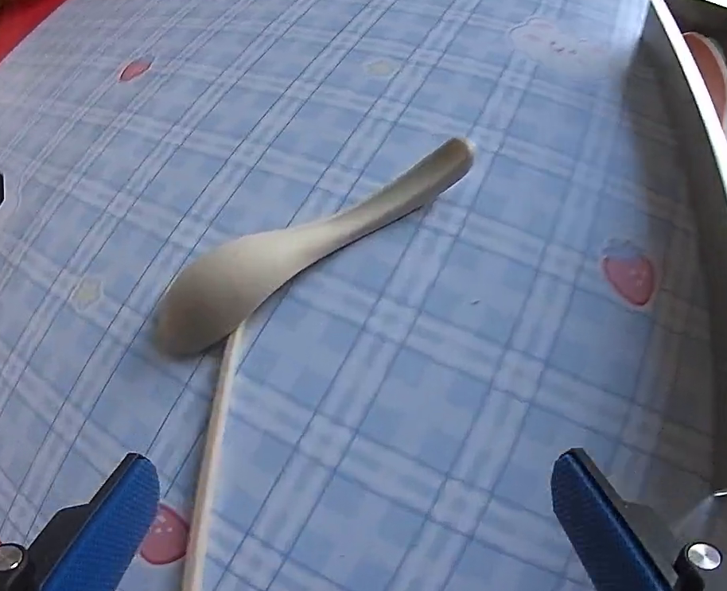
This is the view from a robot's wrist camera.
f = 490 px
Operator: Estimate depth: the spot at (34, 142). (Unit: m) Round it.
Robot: 0.28 metres.
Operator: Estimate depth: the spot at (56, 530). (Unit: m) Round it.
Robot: 0.07 metres.
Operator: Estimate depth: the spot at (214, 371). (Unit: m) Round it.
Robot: 0.18 metres.
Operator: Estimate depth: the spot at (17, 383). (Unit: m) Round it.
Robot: 0.19 metres.
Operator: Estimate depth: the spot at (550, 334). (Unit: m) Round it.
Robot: 0.17 metres.
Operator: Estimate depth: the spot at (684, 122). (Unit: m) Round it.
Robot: 0.19 metres.
